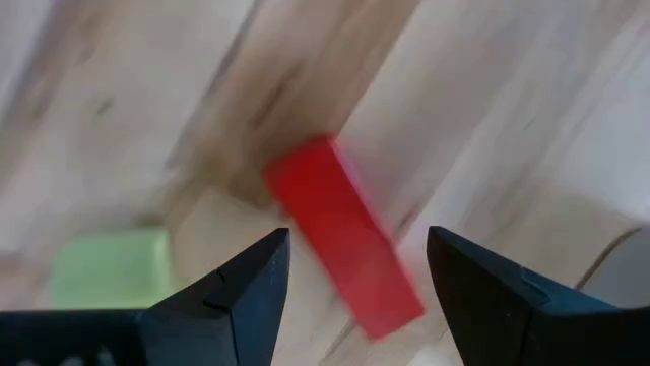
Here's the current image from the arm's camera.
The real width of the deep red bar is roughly 2.4 cm.
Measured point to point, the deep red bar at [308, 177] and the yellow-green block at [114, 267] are 7.5 cm apart.
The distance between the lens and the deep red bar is 10.8 cm.
